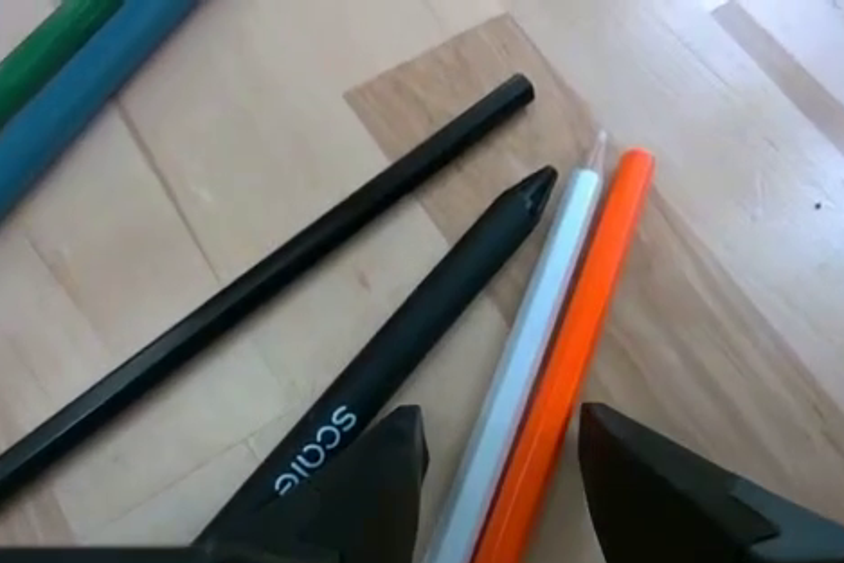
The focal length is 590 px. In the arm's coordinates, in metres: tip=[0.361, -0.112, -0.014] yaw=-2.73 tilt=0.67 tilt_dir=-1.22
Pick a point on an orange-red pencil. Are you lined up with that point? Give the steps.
Orange-red pencil: pixel (553, 389)
Spot straight below the gripper: (495, 431)
Gap right in the image ≈ 0.009 m
Gap up in the image ≈ 0.007 m
Image right, in the arm's axes = (cos(yaw), sin(yaw)) = (cos(-2.73), sin(-2.73)) = (-0.916, -0.400)
Image up, in the arm's axes = (-sin(yaw), cos(yaw)) = (0.400, -0.916)
Move = gap right × image right + gap up × image up = 0.009 × (-0.916, -0.400) + 0.007 × (0.400, -0.916) = (-0.005, -0.010) m
Goal = tip + move = (0.361, -0.112) + (-0.005, -0.010) = (0.356, -0.122) m
Distance to move = √((-0.005)² + (-0.010)²) = 0.011 m
Lined up (within 0.02 m)? 0.011 < 0.02, so yes
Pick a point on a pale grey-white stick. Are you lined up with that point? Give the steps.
Pale grey-white stick: pixel (515, 389)
Spot straight below the gripper: (495, 431)
Gap right in the image ≈ 0.003 m
Gap up in the image ≈ 0.006 m
Image right, in the arm's axes = (cos(yaw), sin(yaw)) = (cos(-2.73), sin(-2.73)) = (-0.916, -0.400)
Image up, in the arm's axes = (-sin(yaw), cos(yaw)) = (0.400, -0.916)
Move = gap right × image right + gap up × image up = 0.003 × (-0.916, -0.400) + 0.006 × (0.400, -0.916) = (0.000, -0.007) m
Goal = tip + move = (0.361, -0.112) + (0.000, -0.007) = (0.361, -0.119) m
Distance to move = √(0.000² + (-0.007)²) = 0.007 m
Lined up (within 0.02 m)? 0.007 < 0.02, so yes
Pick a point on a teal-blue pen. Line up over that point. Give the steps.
Teal-blue pen: pixel (40, 117)
Spot straight below the gripper: (495, 431)
Gap right in the image ≈ -0.086 m
Gap up in the image ≈ 0.057 m
Image right, in the arm's axes = (cos(yaw), sin(yaw)) = (cos(-2.73), sin(-2.73)) = (-0.916, -0.400)
Image up, in the arm's axes = (-sin(yaw), cos(yaw)) = (0.400, -0.916)
Move = gap right × image right + gap up × image up = -0.086 × (-0.916, -0.400) + 0.057 × (0.400, -0.916) = (0.102, -0.018) m
Goal = tip + move = (0.361, -0.112) + (0.102, -0.018) = (0.463, -0.130) m
Distance to move = √(0.102² + (-0.018)²) = 0.104 m
Lined up to begin with (within 0.02 m)? 0.104 ≥ 0.02, so no
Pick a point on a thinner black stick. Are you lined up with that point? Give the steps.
Thinner black stick: pixel (222, 306)
Spot straight below the gripper: (495, 431)
Gap right in the image ≈ -0.049 m
Gap up in the image ≈ 0.020 m
Image right, in the arm's axes = (cos(yaw), sin(yaw)) = (cos(-2.73), sin(-2.73)) = (-0.916, -0.400)
Image up, in the arm's axes = (-sin(yaw), cos(yaw)) = (0.400, -0.916)
Move = gap right × image right + gap up × image up = -0.049 × (-0.916, -0.400) + 0.020 × (0.400, -0.916) = (0.053, 0.001) m
Goal = tip + move = (0.361, -0.112) + (0.053, 0.001) = (0.414, -0.111) m
Distance to move = √(0.053² + 0.001²) = 0.053 m
Lined up (within 0.02 m)? 0.053 ≥ 0.02, so no
